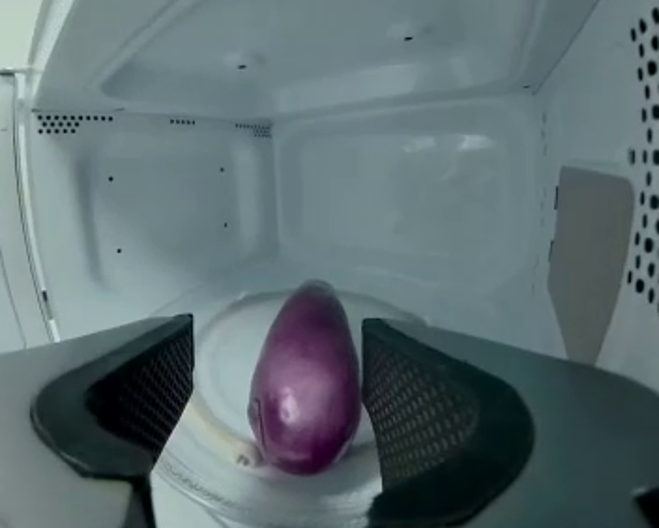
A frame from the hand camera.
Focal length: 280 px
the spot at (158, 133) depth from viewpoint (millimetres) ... 208
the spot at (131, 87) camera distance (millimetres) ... 133
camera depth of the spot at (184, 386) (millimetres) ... 92
